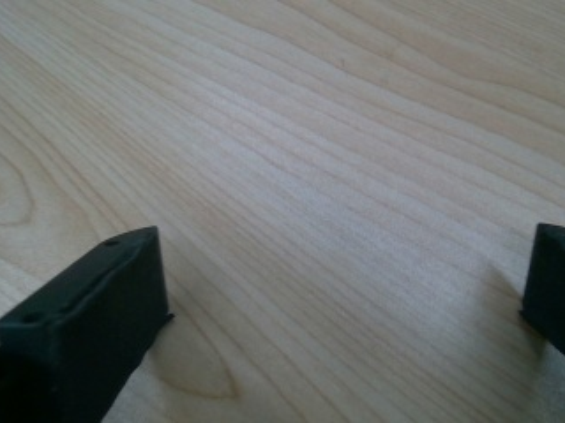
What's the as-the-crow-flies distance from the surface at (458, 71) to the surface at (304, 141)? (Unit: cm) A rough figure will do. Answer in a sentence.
The actual distance between the surface at (458, 71) and the surface at (304, 141) is close to 6 cm.
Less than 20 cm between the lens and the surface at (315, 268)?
Yes
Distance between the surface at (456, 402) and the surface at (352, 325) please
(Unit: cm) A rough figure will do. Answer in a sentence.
The direct distance between the surface at (456, 402) and the surface at (352, 325) works out to 3 cm.
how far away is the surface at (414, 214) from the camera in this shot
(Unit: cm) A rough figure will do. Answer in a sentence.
In this image, the depth of the surface at (414, 214) is roughly 11 cm.
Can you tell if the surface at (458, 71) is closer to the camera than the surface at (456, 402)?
No
